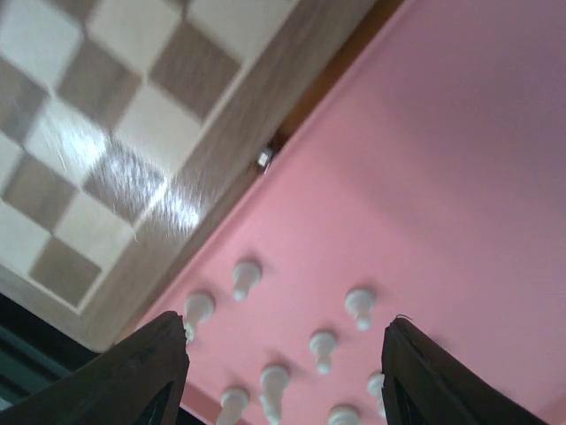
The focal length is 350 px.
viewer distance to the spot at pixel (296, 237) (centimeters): 18.4
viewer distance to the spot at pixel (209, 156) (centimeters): 15.3
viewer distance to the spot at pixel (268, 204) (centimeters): 17.9
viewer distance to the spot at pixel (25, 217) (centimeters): 16.9
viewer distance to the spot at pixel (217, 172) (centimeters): 15.5
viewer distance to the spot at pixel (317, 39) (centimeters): 13.5
